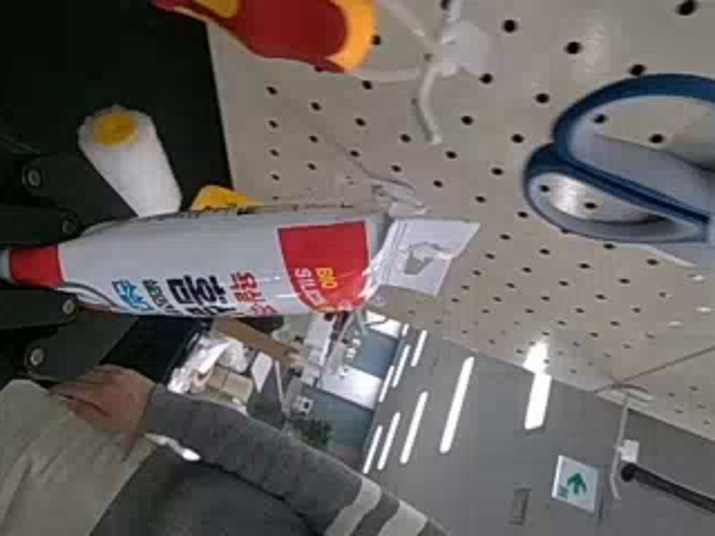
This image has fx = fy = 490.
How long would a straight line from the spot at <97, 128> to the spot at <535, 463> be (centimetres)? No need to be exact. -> about 350 cm
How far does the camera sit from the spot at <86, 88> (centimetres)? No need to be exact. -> about 38 cm
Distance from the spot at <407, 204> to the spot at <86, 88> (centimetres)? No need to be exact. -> about 27 cm
